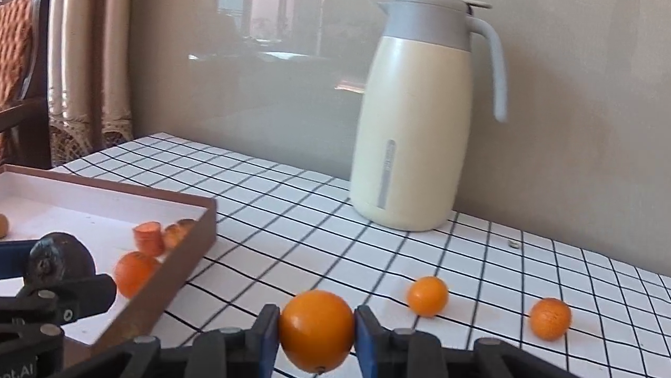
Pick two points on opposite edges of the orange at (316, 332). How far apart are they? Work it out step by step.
True size ~ 3.0 cm
Opposite edges: (316, 289), (316, 372)
Size in the image = 372 - 289 = 83 px
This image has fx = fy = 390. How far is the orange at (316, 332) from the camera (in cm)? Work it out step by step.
Distance from the camera = focal length * true size / size in the image = 390 * 3.0 / 83 = 14.1 cm
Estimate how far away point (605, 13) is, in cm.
34.9
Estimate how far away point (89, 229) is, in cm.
37.5
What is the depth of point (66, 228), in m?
0.371
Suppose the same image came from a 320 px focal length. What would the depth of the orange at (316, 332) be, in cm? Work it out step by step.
Distance from the camera = focal length * true size / size in the image = 320 * 3.0 / 83 = 11.6 cm
